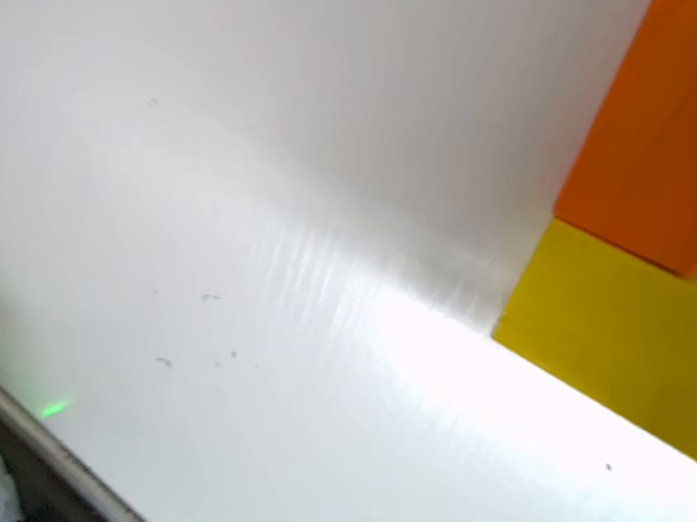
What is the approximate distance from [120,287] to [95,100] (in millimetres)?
58

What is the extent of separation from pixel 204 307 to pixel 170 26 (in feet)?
0.25

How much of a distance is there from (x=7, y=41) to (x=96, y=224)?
2.67 inches

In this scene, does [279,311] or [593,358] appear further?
[279,311]

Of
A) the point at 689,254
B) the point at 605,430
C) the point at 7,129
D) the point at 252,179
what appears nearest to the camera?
the point at 689,254

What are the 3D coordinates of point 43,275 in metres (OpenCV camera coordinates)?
(-0.114, 0.005, 0.197)

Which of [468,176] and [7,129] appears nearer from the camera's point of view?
[468,176]

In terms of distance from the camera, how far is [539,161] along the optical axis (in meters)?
0.12

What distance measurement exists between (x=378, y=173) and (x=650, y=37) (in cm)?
6.0

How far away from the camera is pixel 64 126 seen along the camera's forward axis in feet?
0.59

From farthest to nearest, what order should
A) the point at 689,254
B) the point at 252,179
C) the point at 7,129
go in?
the point at 7,129
the point at 252,179
the point at 689,254

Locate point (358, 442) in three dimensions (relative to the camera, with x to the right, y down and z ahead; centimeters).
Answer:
(0.2, 4.7, 15.6)

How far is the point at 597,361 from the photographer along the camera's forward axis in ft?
0.37

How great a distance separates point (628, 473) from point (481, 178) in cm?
6.9

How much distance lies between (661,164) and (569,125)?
2.0cm

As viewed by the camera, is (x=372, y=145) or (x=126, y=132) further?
(x=126, y=132)

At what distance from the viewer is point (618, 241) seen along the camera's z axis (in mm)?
112

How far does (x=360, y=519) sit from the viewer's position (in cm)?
16.1

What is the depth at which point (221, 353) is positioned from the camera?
170 millimetres

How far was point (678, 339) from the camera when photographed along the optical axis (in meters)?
0.11

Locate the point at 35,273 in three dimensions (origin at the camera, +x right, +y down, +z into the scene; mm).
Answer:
(-119, 4, 199)

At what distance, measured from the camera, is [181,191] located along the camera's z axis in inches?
6.47

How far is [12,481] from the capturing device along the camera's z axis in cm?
21.9
